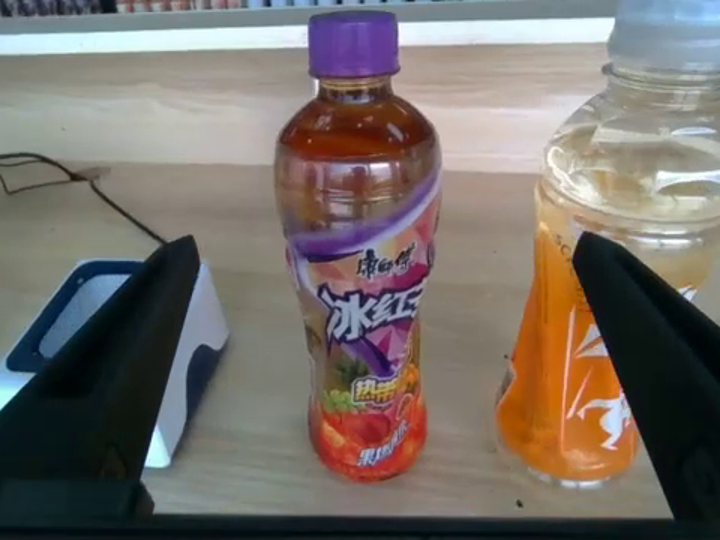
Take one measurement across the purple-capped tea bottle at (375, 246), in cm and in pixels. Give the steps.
True size ≈ 5.4 cm
Edges: (285, 246), (434, 246)
Size in the image = 434 − 285 = 149 px
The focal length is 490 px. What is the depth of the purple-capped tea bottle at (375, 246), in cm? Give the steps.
Depth = focal length × true size / size in the image = 490 × 5.4 / 149 = 17.8 cm
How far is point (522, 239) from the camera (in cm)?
42.7
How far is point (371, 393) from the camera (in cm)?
21.2
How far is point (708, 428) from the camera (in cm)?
7.6
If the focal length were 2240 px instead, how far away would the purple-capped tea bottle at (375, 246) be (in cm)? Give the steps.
Depth = focal length × true size / size in the image = 2240 × 5.4 / 149 = 81.2 cm
